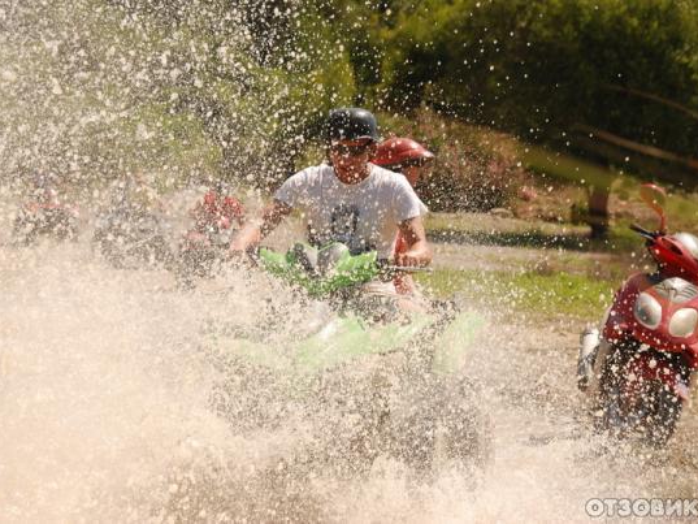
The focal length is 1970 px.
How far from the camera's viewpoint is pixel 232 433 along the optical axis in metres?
8.14

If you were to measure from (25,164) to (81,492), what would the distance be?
24284 mm

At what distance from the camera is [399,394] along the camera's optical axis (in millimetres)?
8553

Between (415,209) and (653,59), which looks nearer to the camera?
(653,59)

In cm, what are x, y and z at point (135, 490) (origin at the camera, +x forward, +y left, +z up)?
(812, 88, -94)

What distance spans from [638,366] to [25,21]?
67.2 feet

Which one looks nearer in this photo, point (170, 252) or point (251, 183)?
point (170, 252)

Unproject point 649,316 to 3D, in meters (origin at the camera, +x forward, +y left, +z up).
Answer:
(9.37, -1.43, -0.26)

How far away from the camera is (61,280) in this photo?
13.5 m

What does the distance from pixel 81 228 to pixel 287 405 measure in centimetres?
2076

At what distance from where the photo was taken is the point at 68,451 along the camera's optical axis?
8.40 m

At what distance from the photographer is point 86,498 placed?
25.8 ft

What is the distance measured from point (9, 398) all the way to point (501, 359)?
7.47m

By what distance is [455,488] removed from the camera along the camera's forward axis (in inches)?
344

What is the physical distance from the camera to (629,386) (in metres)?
9.67

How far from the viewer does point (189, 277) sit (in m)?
17.8

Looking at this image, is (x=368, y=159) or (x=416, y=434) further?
(x=368, y=159)

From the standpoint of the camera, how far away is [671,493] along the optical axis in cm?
918

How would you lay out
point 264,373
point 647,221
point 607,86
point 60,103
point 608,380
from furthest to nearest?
point 60,103 > point 608,380 > point 264,373 > point 647,221 > point 607,86

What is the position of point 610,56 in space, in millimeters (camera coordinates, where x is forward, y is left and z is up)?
(3498, -464, 365)

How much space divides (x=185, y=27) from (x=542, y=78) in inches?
1118

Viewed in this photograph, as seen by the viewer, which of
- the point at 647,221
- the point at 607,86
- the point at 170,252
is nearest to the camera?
the point at 607,86

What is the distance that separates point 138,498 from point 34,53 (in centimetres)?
2169
